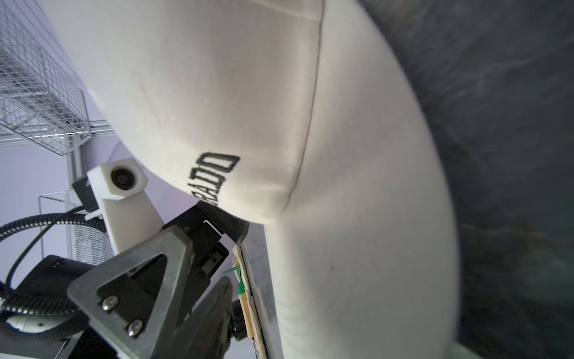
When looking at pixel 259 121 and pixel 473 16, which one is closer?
pixel 473 16

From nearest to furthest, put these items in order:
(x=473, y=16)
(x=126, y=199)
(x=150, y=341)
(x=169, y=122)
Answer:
(x=473, y=16), (x=169, y=122), (x=150, y=341), (x=126, y=199)

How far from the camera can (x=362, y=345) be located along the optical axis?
66mm

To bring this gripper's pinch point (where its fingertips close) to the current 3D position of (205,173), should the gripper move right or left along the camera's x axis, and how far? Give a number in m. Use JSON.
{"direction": "left", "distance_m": 0.032}

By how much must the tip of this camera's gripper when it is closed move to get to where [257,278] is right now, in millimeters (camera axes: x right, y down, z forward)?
(-53, 117, 254)

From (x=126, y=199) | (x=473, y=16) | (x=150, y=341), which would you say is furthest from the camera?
(x=126, y=199)

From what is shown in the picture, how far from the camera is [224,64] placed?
61mm

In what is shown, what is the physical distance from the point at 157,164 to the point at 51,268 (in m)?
0.21

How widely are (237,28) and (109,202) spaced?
0.569 ft

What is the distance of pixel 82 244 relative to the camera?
0.54 m

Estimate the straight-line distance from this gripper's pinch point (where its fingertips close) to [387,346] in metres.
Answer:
0.05

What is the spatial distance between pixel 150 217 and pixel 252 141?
0.16 m

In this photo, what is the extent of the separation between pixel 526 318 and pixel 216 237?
209 millimetres

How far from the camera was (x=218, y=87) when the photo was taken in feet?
0.21

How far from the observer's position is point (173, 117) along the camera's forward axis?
65 millimetres

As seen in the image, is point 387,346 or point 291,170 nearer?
point 387,346

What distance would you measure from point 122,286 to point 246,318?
449 millimetres

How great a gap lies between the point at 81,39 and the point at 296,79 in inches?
2.61

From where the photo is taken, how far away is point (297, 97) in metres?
0.07

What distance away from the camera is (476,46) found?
43 millimetres

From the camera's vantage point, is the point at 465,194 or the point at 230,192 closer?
the point at 465,194

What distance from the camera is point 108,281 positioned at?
0.384 ft

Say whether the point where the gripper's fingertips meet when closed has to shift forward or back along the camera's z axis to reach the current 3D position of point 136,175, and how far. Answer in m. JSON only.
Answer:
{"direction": "forward", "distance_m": 0.084}

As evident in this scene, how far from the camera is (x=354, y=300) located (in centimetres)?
6.8

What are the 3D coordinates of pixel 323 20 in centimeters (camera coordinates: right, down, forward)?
(1.2, -4.7, 6.6)

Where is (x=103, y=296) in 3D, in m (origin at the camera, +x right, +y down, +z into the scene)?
(-0.107, 0.066, 0.117)

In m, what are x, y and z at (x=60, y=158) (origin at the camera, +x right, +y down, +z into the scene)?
(-0.674, -0.045, 0.592)
